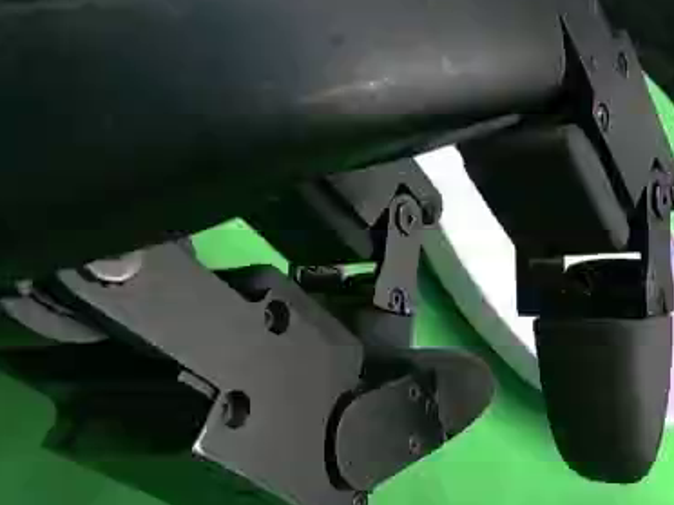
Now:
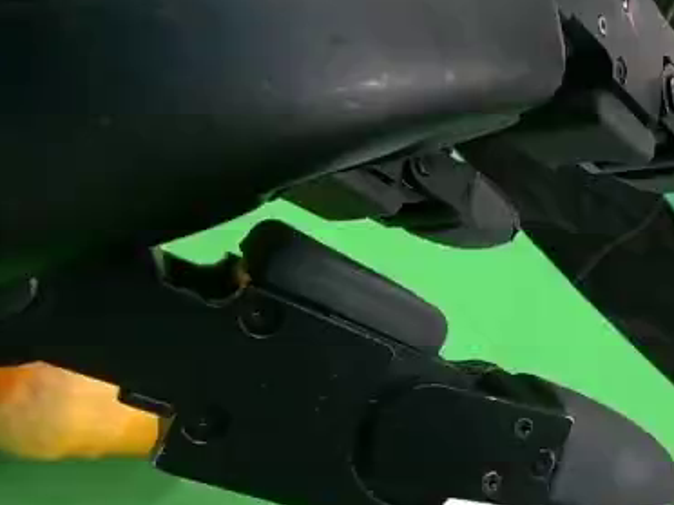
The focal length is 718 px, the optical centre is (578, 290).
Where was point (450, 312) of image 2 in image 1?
out of view
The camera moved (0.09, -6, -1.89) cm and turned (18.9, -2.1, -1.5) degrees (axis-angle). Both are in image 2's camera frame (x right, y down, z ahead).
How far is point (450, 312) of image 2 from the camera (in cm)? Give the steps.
Same point in image 1: out of view, so can't triangulate
Depth by eye ≈ 42.0 cm
